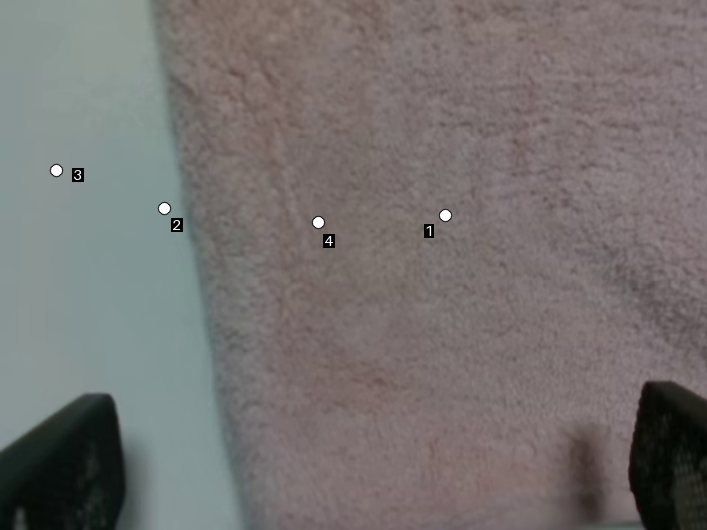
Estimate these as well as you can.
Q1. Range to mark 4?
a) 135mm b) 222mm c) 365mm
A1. a

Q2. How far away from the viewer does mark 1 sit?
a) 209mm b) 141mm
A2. b

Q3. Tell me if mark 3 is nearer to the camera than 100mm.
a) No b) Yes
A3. a

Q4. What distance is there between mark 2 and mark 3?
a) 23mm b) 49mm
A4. a

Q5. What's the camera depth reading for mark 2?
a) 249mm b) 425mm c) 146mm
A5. c

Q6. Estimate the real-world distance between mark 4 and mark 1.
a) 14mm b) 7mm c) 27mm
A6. c

